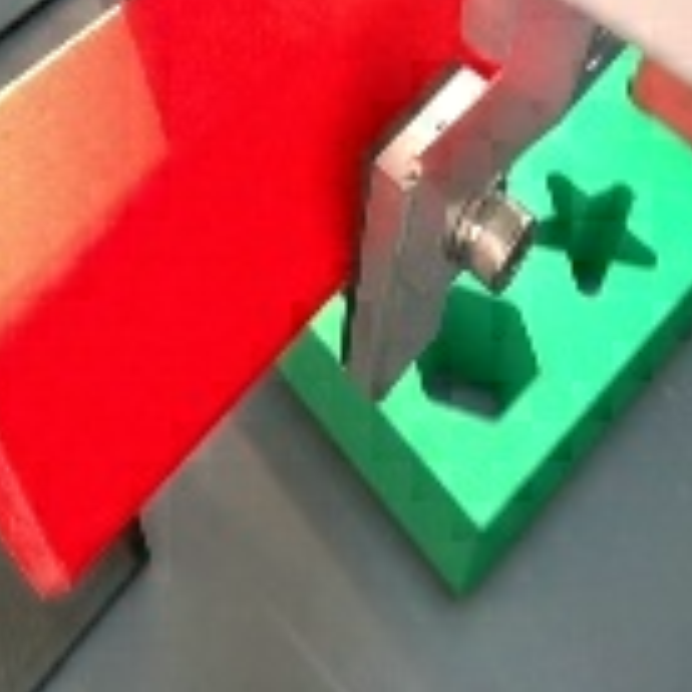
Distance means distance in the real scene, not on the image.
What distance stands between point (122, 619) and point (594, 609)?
0.198 m

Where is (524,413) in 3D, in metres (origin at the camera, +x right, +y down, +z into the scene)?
(0.069, 0.020, 0.320)

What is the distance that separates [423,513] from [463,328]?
71 millimetres

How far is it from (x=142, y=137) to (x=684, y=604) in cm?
31.0

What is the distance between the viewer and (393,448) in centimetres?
32.4

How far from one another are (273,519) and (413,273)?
0.246 m

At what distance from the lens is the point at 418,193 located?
0.107 metres

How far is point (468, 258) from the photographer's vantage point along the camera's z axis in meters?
0.114

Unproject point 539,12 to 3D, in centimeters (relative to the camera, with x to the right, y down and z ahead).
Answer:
(2.3, -3.0, 9.9)

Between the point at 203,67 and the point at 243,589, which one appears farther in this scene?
the point at 243,589

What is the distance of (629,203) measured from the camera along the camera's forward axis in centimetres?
37.9

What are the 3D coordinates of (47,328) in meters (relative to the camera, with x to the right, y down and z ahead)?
(-0.034, -0.002, 0.086)

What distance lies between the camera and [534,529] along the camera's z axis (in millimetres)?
353

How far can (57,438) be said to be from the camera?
9.0 centimetres

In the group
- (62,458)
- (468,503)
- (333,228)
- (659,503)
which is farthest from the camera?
(659,503)

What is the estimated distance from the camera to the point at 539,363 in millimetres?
332

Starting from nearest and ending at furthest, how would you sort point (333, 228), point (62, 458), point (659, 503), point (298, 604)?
point (62, 458)
point (333, 228)
point (298, 604)
point (659, 503)

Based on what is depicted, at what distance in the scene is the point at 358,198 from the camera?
123 millimetres

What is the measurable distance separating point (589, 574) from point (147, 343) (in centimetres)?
28.7

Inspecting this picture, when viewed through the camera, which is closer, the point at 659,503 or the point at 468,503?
the point at 468,503

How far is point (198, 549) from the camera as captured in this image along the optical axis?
1.118 feet

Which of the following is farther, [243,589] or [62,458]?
[243,589]

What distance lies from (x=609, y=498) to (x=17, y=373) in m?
0.320
